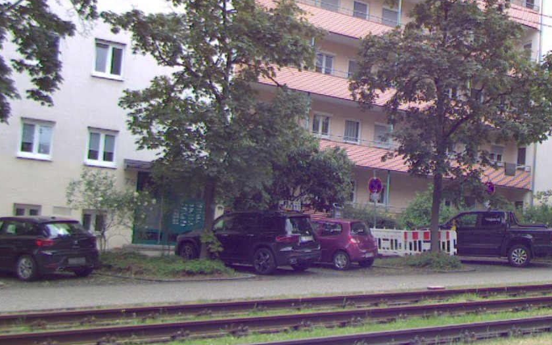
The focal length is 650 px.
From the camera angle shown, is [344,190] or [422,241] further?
[344,190]

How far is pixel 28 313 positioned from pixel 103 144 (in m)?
14.3

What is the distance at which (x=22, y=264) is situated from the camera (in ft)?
51.5

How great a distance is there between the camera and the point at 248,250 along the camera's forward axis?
17885 mm

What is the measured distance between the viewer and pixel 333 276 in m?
15.6

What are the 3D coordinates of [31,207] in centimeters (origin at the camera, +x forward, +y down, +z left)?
(2167, 108, 749)

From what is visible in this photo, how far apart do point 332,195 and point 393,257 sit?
561cm

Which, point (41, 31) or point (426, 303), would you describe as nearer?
point (426, 303)

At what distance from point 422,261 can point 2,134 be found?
1330 centimetres

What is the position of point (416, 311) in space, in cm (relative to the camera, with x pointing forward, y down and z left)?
(896, 189, -200)

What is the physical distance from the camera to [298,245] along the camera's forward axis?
17612mm

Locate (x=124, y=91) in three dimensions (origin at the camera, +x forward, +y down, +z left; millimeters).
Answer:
(22542, -2528, 4868)

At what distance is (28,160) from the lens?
2147 cm

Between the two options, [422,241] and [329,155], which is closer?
[422,241]

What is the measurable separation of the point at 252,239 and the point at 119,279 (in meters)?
3.88

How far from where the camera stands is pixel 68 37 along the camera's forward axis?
22.0 m

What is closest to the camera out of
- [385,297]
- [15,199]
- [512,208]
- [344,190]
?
[385,297]

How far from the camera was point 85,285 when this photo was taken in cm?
1370

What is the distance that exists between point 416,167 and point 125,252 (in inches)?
335

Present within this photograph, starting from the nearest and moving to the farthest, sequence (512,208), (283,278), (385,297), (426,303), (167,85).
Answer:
1. (426,303)
2. (385,297)
3. (283,278)
4. (167,85)
5. (512,208)

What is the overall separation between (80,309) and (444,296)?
5.66 m

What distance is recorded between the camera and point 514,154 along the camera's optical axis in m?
34.1

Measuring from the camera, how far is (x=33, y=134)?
21705 millimetres
